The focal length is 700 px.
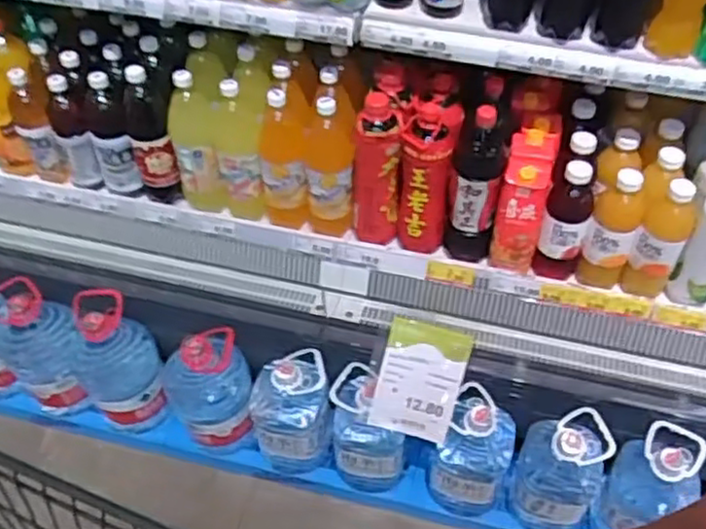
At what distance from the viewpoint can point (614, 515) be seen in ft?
3.94

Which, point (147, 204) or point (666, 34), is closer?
point (666, 34)

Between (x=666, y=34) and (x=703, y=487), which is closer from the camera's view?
(x=666, y=34)

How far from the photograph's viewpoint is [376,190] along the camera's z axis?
3.966 feet

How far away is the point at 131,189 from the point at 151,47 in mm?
274

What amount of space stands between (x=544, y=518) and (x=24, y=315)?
1.01 metres

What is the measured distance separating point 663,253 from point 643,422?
30.2 cm

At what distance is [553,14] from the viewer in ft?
3.25

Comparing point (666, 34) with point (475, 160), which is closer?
point (666, 34)

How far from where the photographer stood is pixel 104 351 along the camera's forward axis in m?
1.35

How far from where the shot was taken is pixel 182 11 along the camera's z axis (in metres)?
1.16

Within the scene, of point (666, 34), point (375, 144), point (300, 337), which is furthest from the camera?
point (300, 337)

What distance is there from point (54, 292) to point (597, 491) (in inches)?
42.39

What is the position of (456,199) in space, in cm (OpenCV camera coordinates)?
(17.4, -10.9, 116.8)

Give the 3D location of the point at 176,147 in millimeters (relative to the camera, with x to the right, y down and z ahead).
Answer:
(-318, -211, 1275)

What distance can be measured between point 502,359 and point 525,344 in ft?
0.17

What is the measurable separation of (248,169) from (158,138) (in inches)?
6.75

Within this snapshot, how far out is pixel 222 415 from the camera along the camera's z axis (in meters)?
1.35

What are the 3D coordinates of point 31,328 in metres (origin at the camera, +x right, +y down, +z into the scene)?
(-0.590, 0.117, 1.311)

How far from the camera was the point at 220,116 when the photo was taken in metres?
1.24

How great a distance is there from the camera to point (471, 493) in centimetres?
123.9

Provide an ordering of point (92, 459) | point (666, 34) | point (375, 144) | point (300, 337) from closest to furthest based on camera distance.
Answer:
point (666, 34) → point (375, 144) → point (300, 337) → point (92, 459)

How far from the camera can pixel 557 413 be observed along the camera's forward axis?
4.064 ft
